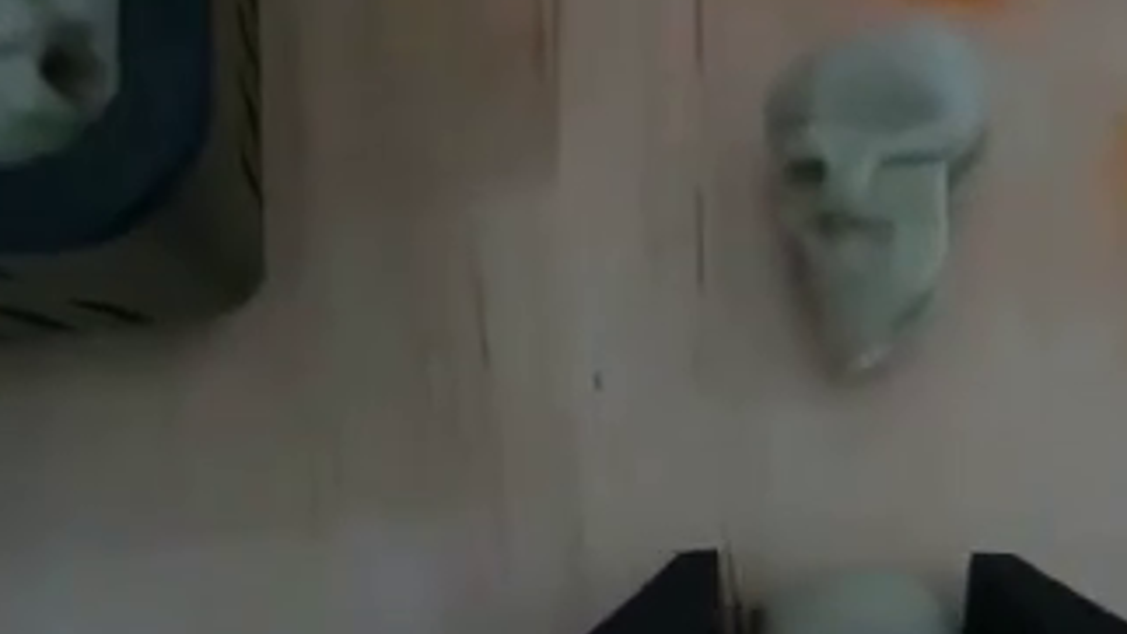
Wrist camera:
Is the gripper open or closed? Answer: The gripper is open, with its jaws apart.
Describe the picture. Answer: A dim, blurry view of a wooden surface with a pale skull-like object at the upper right, part of a container with a pale item in it at the upper left, and dark gripper jaws at the bottom with something pale between them.
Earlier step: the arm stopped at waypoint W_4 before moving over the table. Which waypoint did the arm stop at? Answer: W_4
Give your best guess for how wide the pale skull at (866,187) is. [cm] Reply in plain English. Answer: Roughly 1.7 cm.
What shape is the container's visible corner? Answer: Rounded
What length does the pale skull at (866,187) have? [cm] Reply in plain English. Answer: About 2.9 cm.
